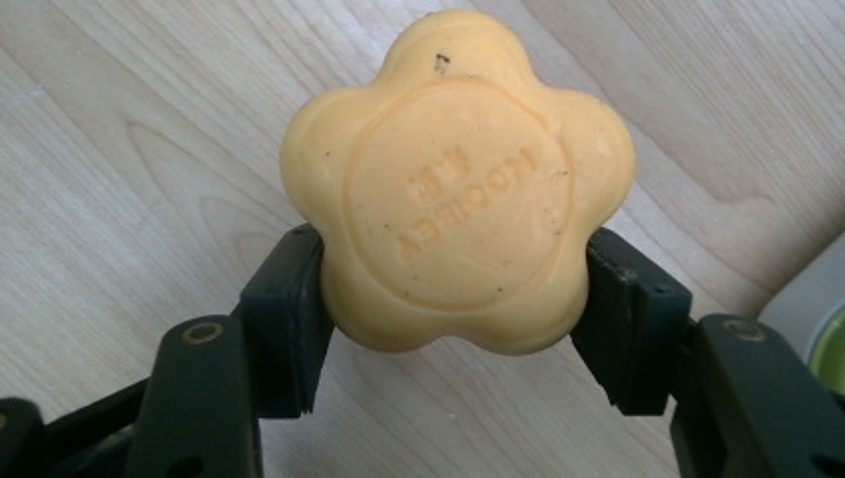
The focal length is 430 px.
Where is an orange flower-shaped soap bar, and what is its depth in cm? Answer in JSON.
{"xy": [459, 166], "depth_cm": 6.9}
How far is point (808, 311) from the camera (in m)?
0.12
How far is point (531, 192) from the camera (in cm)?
7.0
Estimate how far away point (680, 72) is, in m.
0.13
